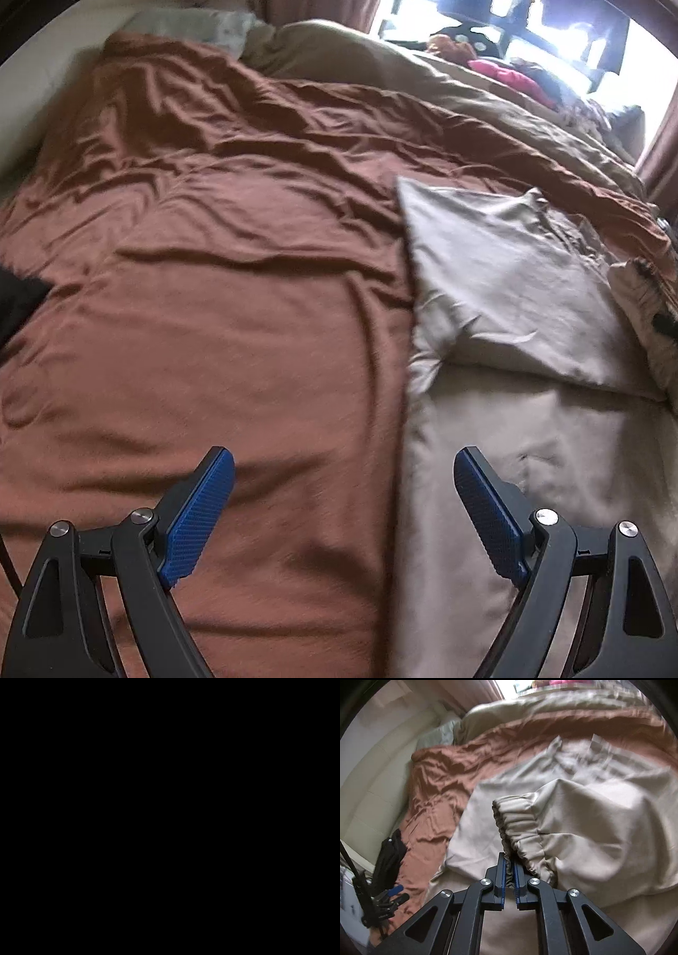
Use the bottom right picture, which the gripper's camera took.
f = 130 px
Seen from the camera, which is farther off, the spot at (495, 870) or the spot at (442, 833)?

The spot at (442, 833)

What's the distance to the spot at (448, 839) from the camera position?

33.5 centimeters

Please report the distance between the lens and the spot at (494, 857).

23.9 centimeters

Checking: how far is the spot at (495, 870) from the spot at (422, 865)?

34.3 centimeters

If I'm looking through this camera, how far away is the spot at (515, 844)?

10.4 centimeters

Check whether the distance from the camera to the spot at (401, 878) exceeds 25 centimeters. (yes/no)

Yes

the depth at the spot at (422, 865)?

32.0 centimeters

